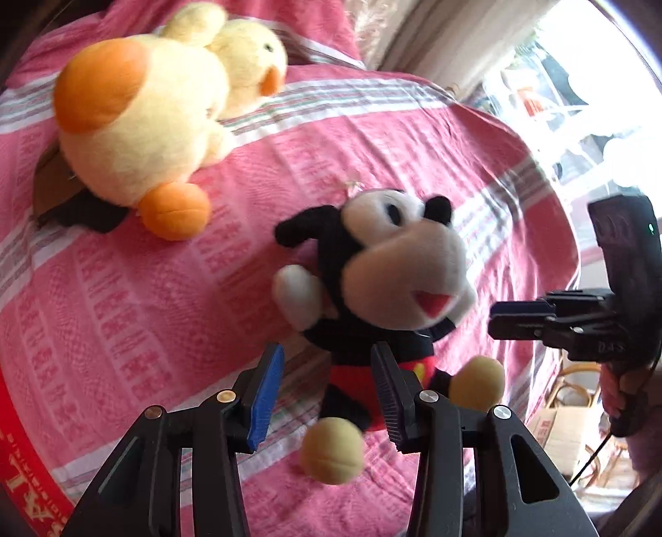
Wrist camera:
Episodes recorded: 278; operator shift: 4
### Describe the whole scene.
Two plush toys, a yellow and orange one and a black and red mouse, lie on pink striped fabric. Black gripper jaws reach in from the bottom, and a hand holds another black device at the right. A bright window and a pale curtain are in the background.

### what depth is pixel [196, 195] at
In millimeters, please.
About 159 mm.

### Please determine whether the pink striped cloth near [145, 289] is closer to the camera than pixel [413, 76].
yes

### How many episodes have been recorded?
278 episodes

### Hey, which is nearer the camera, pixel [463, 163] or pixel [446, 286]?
Pixel [446, 286] is the nearer one.

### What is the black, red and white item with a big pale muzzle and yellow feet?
A plush mouse toy

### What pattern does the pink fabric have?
It has bands of white and grey stripes between pink sections with a woven design.

